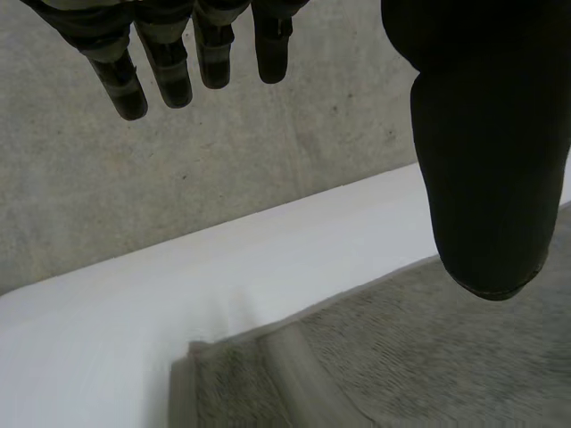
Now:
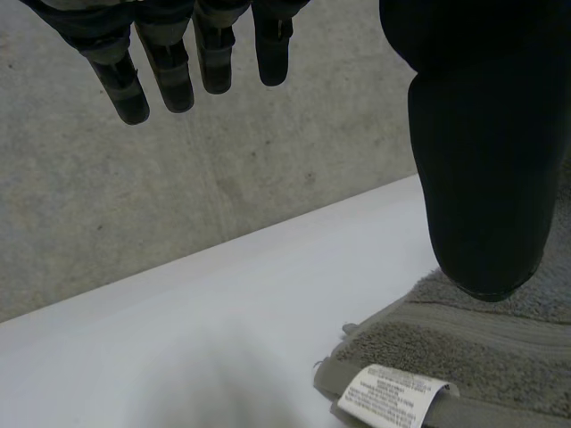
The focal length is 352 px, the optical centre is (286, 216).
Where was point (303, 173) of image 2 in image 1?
[384, 130]
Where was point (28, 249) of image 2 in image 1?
[120, 195]
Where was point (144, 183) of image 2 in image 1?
[227, 134]
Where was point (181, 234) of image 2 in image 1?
[259, 188]
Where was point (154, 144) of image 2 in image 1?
[238, 94]
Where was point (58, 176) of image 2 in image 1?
[147, 124]
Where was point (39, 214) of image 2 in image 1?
[130, 162]
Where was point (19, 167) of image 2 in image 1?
[112, 114]
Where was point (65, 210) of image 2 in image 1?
[153, 159]
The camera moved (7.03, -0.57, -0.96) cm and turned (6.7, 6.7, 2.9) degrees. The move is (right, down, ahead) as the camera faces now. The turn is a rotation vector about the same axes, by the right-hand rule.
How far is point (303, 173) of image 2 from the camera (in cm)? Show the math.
Same point in image 1: (384, 130)
Lens distortion: small
Without the rotation = (384, 130) rotated by (-6.7, -6.7, -2.9) degrees = (336, 171)
Shift in x = 336 - 303 = 33 px
Pixels from centre = 336 - 286 = 50 px
Depth = (focal length * move right - pixels from centre * move ahead) / shift = (352 * 7.03 - 50 * (-0.96)) / 33 = (2474.56 - (-48)) / 33 = 2522.56 / 33 = 76.4 cm
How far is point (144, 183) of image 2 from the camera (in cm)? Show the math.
Same point in image 1: (227, 134)
Lens distortion: small
Without the rotation = (227, 134) rotated by (-6.7, -6.7, -2.9) degrees = (182, 179)
Shift in x = 182 - 144 = 38 px
Pixels from centre = 182 - 286 = -104 px
Depth = (focal length * move right - pixels from centre * move ahead) / shift = (352 * 7.03 - (-104) * (-0.96)) / 38 = (2474.56 - 99.84) / 38 = 2374.72 / 38 = 62.5 cm
